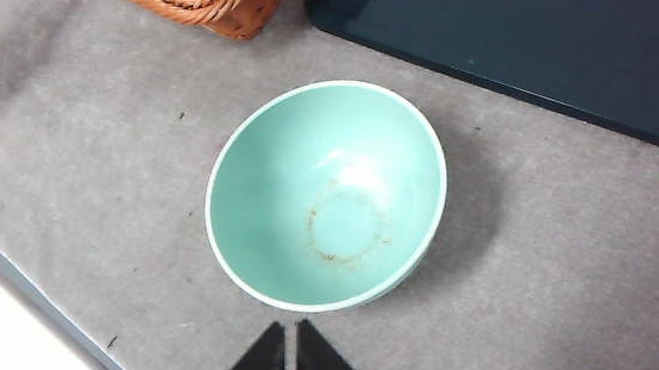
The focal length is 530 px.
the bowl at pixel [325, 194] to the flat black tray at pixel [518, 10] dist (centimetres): 15.5
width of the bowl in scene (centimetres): 12.5
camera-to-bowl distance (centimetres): 31.6
